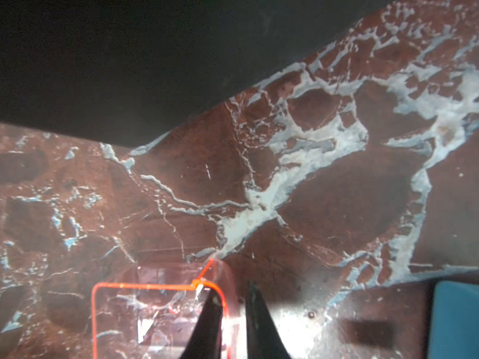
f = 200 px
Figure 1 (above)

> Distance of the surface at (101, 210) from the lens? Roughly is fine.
~0.12 meters
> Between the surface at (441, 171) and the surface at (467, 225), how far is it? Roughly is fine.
~0.03 meters
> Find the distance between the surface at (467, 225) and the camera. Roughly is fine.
~0.11 meters
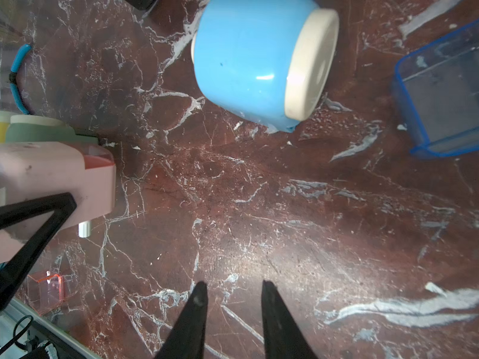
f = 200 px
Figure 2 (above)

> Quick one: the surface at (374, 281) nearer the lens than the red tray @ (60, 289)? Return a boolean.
true
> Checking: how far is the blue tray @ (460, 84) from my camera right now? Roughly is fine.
~0.13 meters
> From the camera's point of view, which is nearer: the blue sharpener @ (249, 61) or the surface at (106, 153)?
the blue sharpener @ (249, 61)
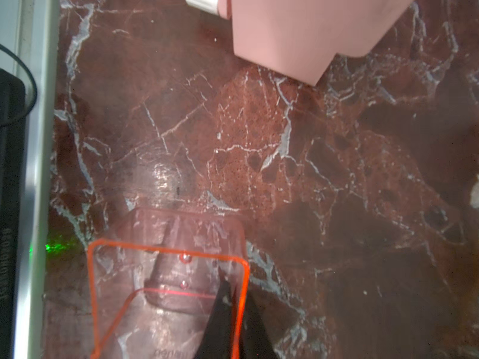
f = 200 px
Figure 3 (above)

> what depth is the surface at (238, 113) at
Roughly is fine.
~0.12 meters
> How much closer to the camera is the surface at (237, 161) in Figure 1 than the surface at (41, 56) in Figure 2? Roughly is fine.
0.24 meters
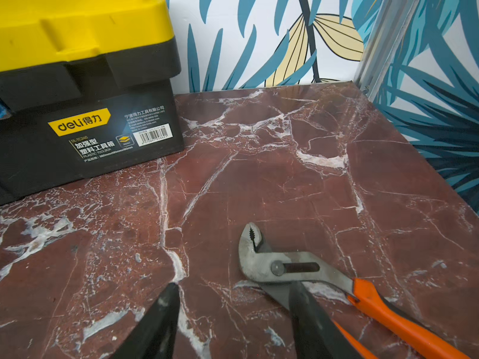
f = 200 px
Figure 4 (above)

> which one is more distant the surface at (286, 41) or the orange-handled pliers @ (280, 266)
the surface at (286, 41)
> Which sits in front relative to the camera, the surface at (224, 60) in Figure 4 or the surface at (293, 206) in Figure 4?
the surface at (293, 206) in Figure 4
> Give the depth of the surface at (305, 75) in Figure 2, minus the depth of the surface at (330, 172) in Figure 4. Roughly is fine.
-0.16 meters
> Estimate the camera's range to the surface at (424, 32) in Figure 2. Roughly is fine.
~0.13 meters
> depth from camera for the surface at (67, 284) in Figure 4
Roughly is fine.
~0.18 meters
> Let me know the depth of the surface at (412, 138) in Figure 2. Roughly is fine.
~0.14 meters
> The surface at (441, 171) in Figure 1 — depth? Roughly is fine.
~0.11 meters
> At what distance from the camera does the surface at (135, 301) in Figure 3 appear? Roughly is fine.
~0.11 meters
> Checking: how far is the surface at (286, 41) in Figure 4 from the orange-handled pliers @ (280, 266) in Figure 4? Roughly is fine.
~0.37 meters
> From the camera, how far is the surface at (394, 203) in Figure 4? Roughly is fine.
~0.22 meters
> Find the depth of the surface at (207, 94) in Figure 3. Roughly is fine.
~0.12 meters
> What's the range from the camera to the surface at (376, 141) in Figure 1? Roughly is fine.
~0.11 meters
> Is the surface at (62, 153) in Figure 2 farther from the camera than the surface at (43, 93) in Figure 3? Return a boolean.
true
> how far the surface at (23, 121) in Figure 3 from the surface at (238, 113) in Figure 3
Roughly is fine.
~0.12 meters
